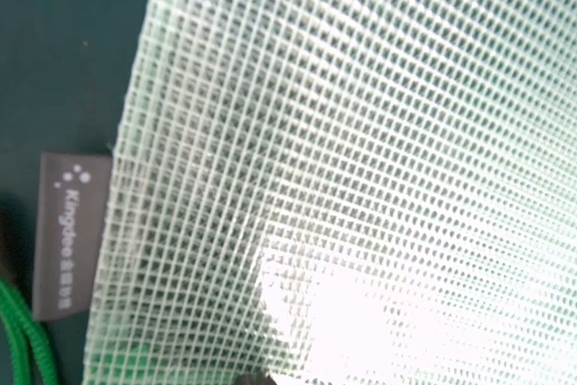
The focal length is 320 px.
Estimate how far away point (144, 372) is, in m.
0.086
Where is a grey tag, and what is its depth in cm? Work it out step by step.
Location: (74, 176)
Edge pixels: (65, 316), (77, 155)
Size in pixels = sqrt((77 - 65)**2 + (316 - 155)**2) = 161 px
Real size ~ 3.6 cm
Distance = focal length * real size / size in pixels = 320 * 3.6 / 161 = 7.2 cm
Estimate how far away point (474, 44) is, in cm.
8.4
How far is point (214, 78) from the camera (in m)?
0.074
